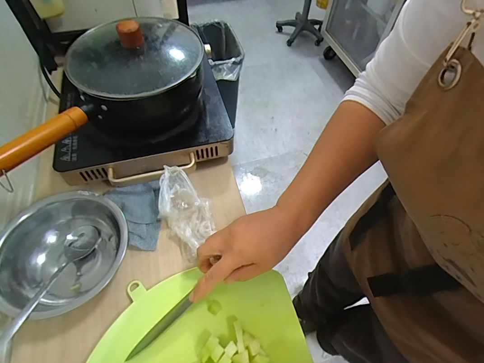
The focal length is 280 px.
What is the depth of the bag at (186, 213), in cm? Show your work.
Opposite edges: (163, 166), (209, 236)
Physical size ~ 12.5 cm
Size in the image = sqrt((209 - 163)**2 + (236 - 166)**2) = 84 px
Depth = focal length * physical size / size in the image = 280 * 12.5 / 84 = 41.7 cm
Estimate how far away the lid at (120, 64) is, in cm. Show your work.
Opposite edges: (64, 70), (204, 48)
Physical size ~ 21.5 cm
Size in the image = sqrt((204 - 64)**2 + (70 - 48)**2) = 142 px
Depth = focal length * physical size / size in the image = 280 * 21.5 / 142 = 42.4 cm
